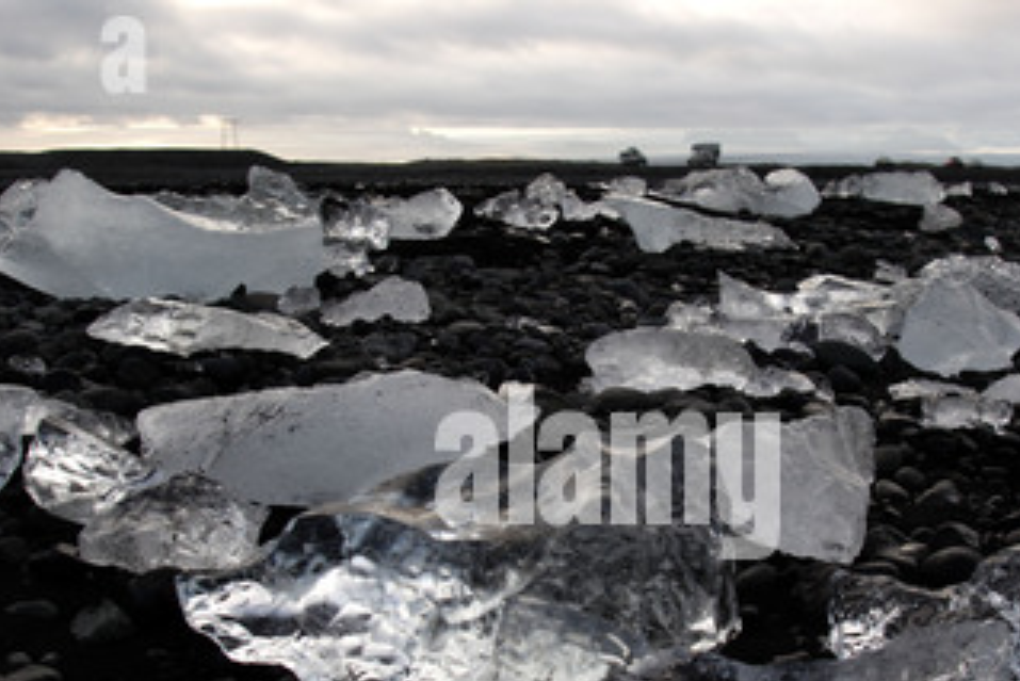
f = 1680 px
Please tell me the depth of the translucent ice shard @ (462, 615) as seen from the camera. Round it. 1.3 m or so.
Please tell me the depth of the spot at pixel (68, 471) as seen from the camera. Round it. 1.6 m or so.
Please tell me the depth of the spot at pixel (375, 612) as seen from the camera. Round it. 1.3 m or so.
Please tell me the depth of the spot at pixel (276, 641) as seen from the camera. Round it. 1.3 m or so.
